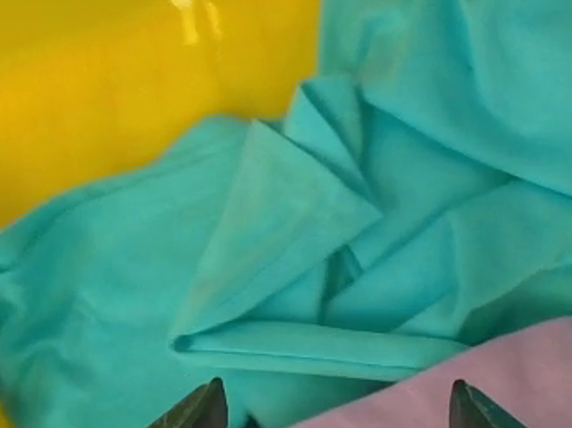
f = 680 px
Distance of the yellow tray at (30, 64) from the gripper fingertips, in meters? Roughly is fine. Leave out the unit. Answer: 0.28
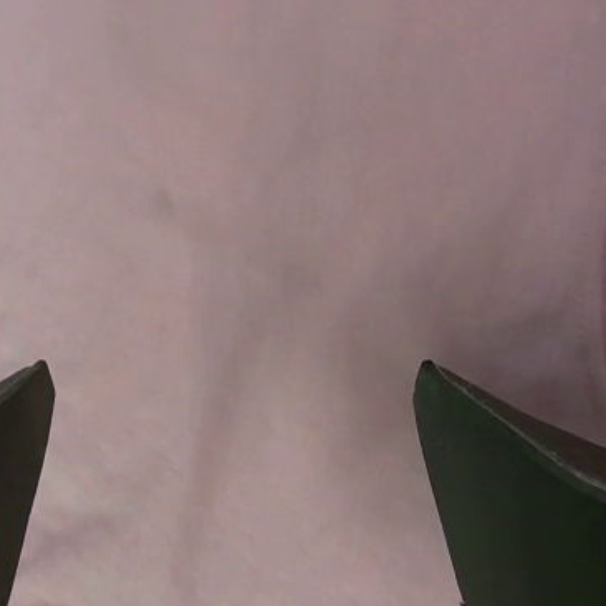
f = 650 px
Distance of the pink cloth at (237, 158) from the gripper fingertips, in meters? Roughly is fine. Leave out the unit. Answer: 0.08
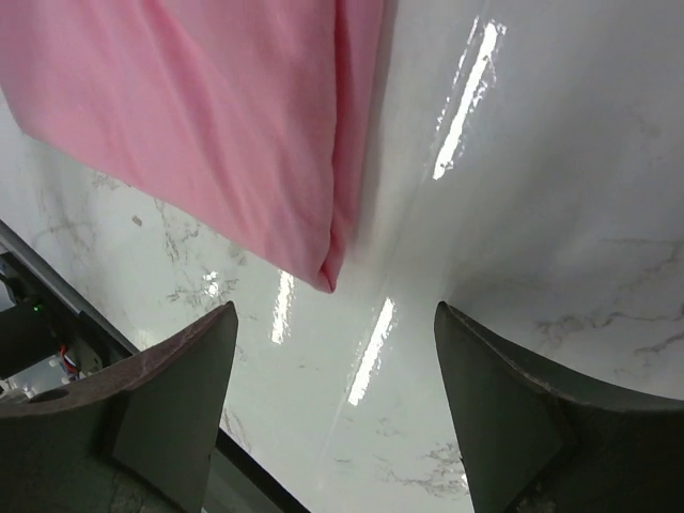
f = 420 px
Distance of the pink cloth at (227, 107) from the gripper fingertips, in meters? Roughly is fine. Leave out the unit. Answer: 0.09
